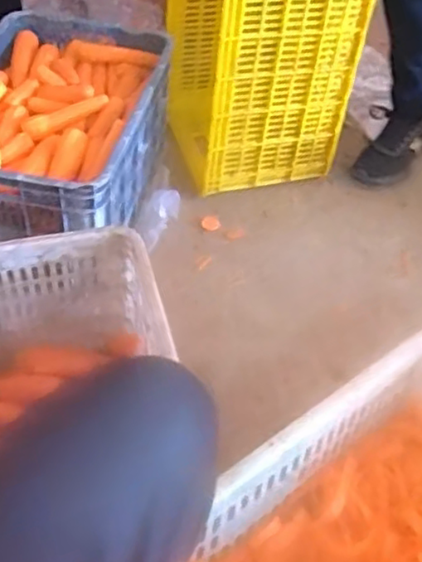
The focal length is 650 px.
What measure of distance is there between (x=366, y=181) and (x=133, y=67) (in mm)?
570

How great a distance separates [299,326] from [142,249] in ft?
1.437

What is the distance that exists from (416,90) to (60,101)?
0.768 m

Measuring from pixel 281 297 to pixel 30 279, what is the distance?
0.516 m

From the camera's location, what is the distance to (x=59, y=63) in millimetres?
1337

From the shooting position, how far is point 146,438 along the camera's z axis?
496 mm

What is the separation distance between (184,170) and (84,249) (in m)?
0.764

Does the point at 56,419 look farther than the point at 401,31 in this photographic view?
No

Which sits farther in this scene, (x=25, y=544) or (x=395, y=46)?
(x=395, y=46)

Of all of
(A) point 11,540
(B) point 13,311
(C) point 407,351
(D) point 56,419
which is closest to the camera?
(A) point 11,540

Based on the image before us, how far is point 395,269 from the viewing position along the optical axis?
1.350 metres

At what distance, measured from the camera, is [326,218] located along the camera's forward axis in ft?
4.629

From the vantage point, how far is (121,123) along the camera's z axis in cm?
114.5

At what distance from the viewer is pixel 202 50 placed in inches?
60.13

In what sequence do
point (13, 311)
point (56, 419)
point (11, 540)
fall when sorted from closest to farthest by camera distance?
1. point (11, 540)
2. point (56, 419)
3. point (13, 311)

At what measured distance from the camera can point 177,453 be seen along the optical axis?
1.633 feet

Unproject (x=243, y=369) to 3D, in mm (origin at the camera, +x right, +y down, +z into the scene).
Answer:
(58, 153, 1181)

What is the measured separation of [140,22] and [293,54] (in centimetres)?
70.7

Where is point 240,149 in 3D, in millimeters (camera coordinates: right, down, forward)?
(60, -274, 1333)

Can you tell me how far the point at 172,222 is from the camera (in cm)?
131.5

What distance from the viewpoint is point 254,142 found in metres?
1.335

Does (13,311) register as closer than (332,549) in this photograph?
No

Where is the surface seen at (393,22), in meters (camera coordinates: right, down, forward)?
(0.385, -0.544, 1.317)
